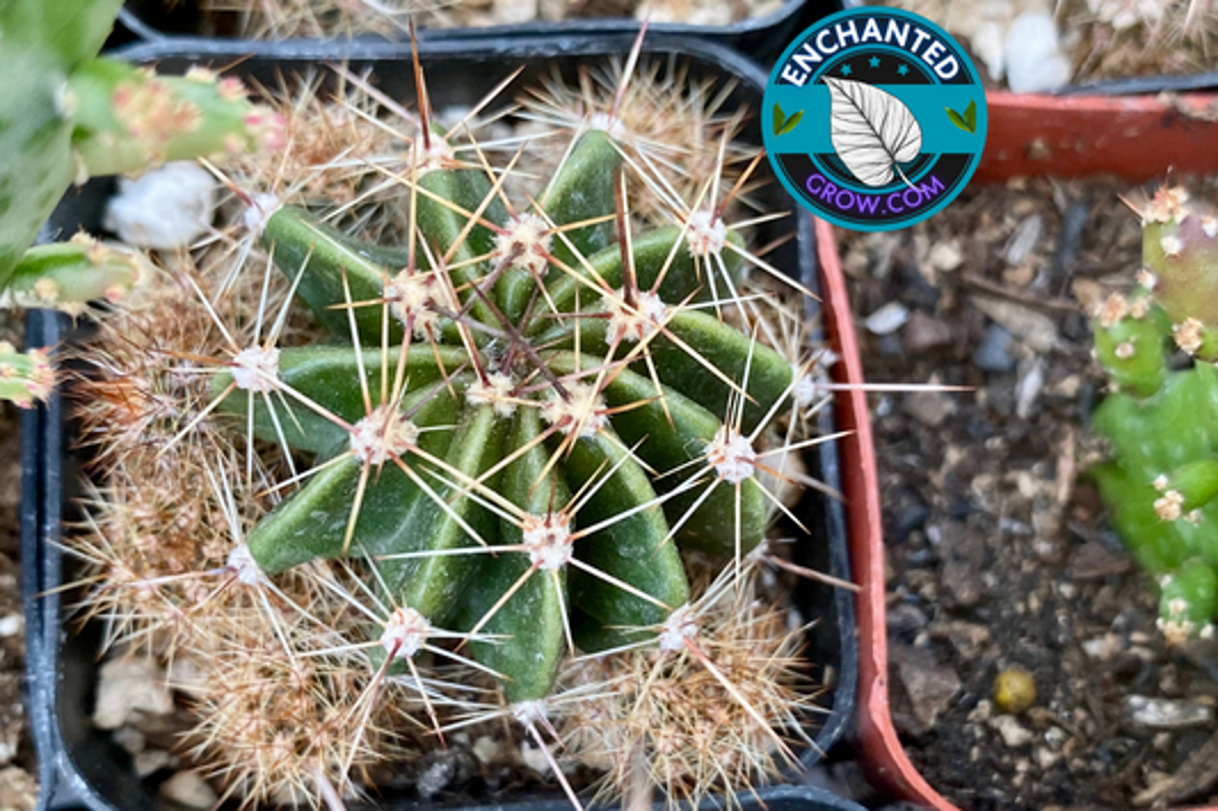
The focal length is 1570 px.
In this image, the depth of the small stone at (163,206) is roughly 16.4 cm.
The estimated depth of the green ribbed cactus at (513,414) from the camera is 13.4 cm.
Tip to tip, the small stone at (163,206) measures about 1.2 cm.
Width-wise, the green ribbed cactus at (513,414) comes in at 4.6 cm.
